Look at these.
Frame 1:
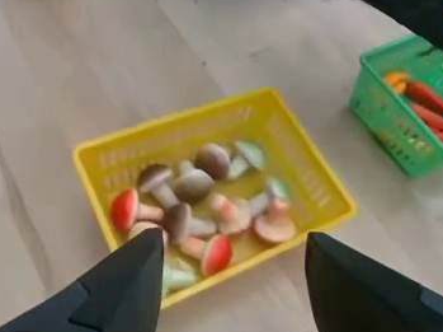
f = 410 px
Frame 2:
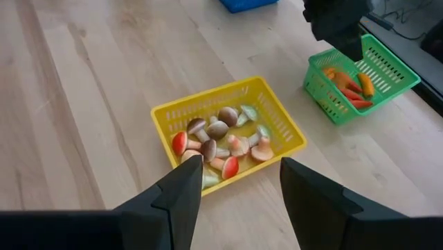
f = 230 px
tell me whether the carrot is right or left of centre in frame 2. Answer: right
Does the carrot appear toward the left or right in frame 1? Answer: right
